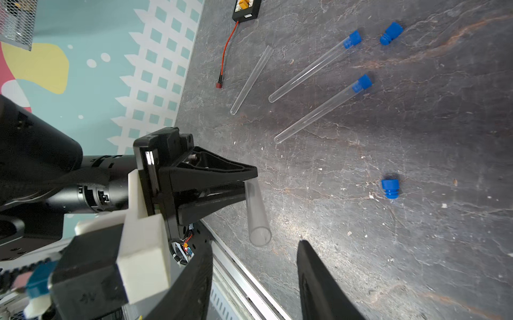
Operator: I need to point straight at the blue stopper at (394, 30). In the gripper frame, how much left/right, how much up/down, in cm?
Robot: 17.6 cm to the right and 11.8 cm up
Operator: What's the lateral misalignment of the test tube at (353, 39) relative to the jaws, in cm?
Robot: 14.2 cm to the right
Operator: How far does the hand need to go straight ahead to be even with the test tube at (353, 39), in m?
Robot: 0.237 m
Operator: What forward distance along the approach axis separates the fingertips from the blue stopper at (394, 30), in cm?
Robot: 20.5 cm
